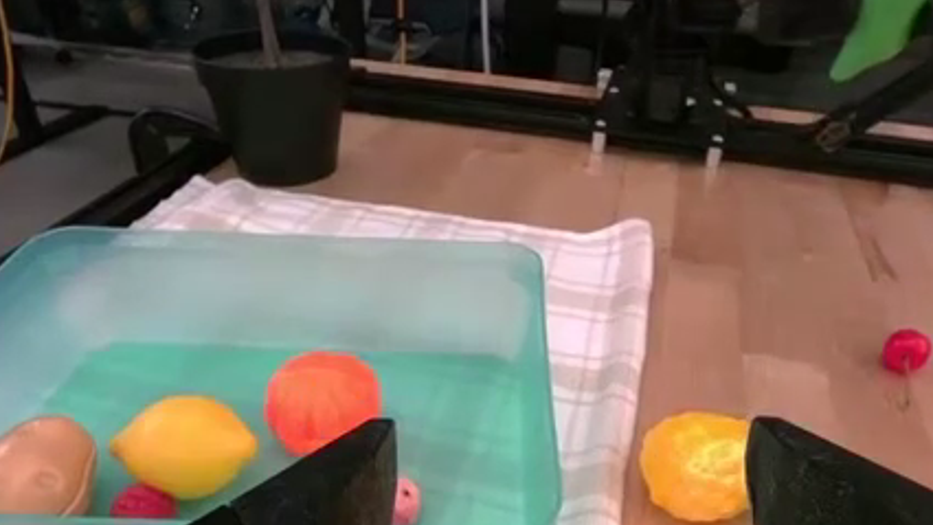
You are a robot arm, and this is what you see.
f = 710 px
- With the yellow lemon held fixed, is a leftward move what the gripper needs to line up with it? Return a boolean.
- true
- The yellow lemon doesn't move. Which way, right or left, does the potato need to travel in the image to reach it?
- right
